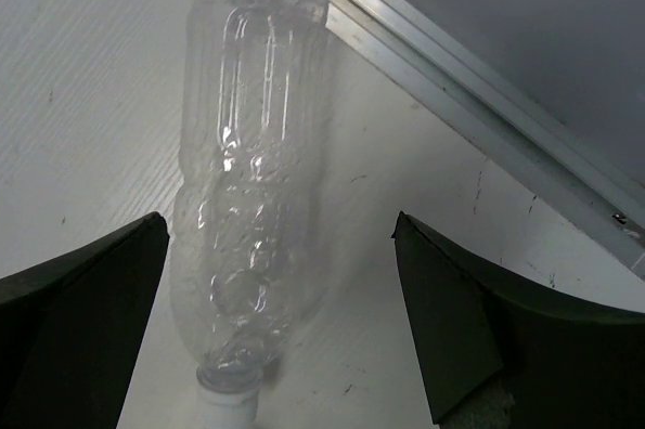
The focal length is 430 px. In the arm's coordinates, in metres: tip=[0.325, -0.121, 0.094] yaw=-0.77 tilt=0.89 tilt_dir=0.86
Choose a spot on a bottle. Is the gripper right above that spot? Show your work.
Bottle: at (246, 273)
Going straight down, the gripper lands at: (296, 208)
Gap right in the image ≈ -0.027 m
Gap up in the image ≈ -0.036 m
Image right, in the arm's axes = (cos(yaw), sin(yaw)) = (cos(-0.77), sin(-0.77)) = (0.718, -0.696)
Image up, in the arm's axes = (-sin(yaw), cos(yaw)) = (0.696, 0.718)
Move = gap right · image right + gap up · image up = -0.027 · (0.718, -0.696) + (-0.036) · (0.696, 0.718) = (-0.044, -0.007) m
Goal = tip + move = (0.325, -0.121) + (-0.044, -0.007) = (0.281, -0.128) m
Distance to move = √((-0.044)² + (-0.007)²) = 0.045 m
Lined up (within 0.02 m)? 0.045 ≥ 0.02, so no
